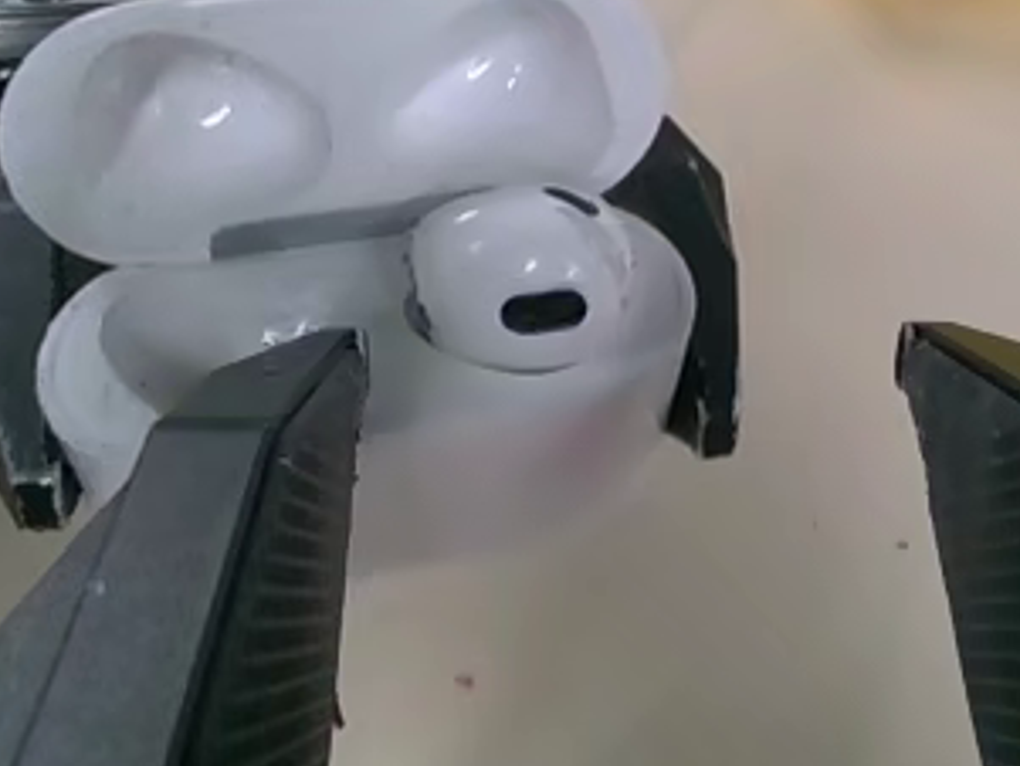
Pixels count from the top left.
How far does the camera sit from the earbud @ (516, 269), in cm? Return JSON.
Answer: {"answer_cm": 10.5}
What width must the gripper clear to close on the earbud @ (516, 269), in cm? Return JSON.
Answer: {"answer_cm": 1.8}
